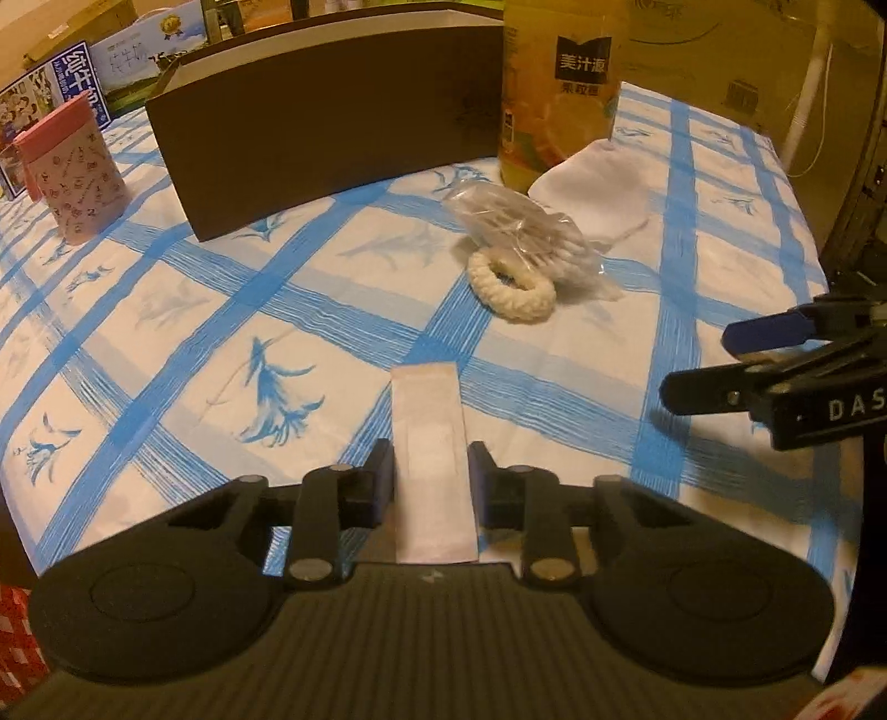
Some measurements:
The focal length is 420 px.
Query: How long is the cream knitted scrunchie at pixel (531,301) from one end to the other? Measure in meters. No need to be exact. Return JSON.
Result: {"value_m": 0.05}
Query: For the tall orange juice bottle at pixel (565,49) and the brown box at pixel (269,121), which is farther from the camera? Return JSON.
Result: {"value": "brown box"}
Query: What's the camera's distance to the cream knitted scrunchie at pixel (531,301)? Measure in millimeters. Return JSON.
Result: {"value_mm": 203}
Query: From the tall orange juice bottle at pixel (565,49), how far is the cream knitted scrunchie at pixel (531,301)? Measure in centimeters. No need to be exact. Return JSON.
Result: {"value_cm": 16}
